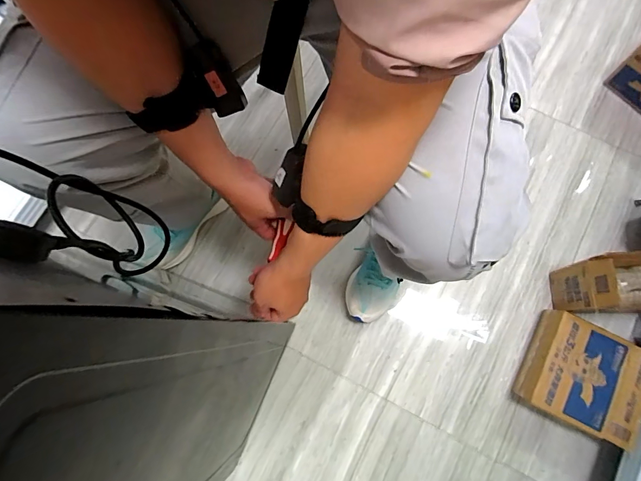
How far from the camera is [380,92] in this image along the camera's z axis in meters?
0.251

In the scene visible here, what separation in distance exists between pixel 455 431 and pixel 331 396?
0.915 ft

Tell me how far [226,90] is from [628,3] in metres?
1.319

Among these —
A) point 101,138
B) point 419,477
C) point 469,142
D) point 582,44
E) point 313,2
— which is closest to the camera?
point 469,142

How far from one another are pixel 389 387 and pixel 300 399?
0.196 m

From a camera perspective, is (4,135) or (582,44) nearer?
(4,135)

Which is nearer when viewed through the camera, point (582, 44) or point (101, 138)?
point (101, 138)

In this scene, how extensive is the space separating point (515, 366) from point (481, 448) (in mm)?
188

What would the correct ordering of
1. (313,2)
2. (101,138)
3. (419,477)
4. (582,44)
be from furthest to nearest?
(582,44) > (419,477) > (101,138) > (313,2)

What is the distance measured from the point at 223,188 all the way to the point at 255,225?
0.073m

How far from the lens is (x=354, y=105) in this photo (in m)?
0.277

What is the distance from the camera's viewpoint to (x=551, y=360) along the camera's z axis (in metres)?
0.687

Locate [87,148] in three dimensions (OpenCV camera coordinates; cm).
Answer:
(-23.9, -9.6, 40.8)

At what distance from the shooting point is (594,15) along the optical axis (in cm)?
102.1

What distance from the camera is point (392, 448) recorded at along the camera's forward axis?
780mm

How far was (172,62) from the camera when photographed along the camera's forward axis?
372mm

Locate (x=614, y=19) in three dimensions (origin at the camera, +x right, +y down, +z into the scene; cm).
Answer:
(86.0, -64.8, 99.9)

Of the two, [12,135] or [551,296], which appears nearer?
[12,135]

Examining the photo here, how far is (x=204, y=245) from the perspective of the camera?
0.916 m

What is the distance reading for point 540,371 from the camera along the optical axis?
695 millimetres

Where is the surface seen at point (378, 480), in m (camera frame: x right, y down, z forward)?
(0.125, 0.510, 0.775)

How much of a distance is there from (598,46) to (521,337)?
85.4 cm

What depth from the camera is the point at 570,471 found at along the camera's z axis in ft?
2.359
